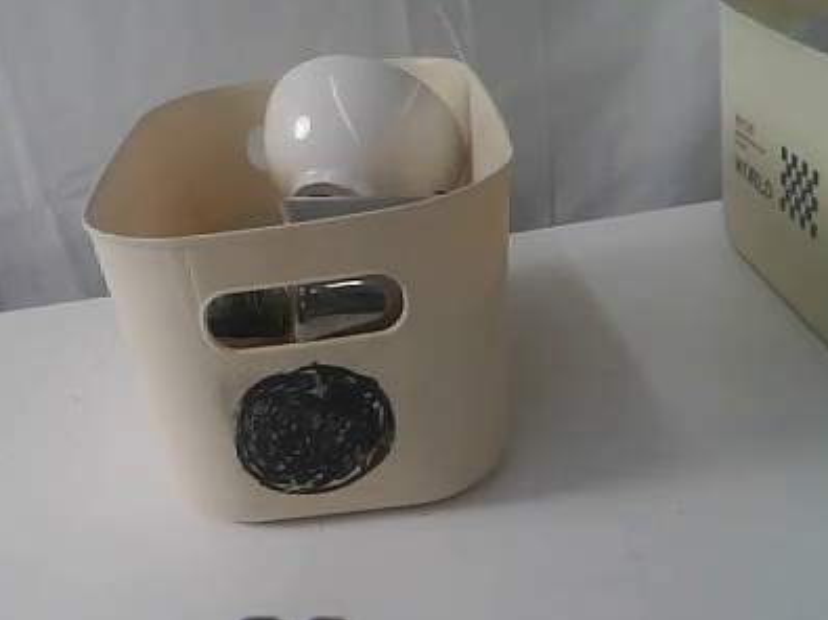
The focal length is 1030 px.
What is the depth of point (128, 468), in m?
0.529
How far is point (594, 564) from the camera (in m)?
0.405
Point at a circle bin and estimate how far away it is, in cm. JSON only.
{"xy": [378, 417], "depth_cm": 42.2}
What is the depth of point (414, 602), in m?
0.402
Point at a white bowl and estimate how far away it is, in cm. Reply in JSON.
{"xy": [355, 128], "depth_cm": 51.0}
